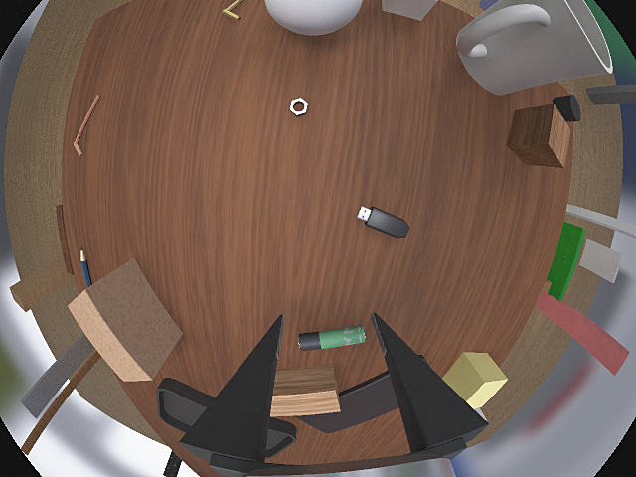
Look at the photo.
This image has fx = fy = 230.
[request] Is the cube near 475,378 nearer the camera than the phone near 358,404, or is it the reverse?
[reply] cube
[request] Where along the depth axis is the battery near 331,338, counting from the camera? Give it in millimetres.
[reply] 159
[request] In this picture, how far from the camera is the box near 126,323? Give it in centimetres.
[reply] 11.6
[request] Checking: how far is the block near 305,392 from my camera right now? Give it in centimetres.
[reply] 15.5
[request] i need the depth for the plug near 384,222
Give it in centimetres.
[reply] 14.0
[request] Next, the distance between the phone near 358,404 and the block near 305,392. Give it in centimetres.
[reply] 8.5
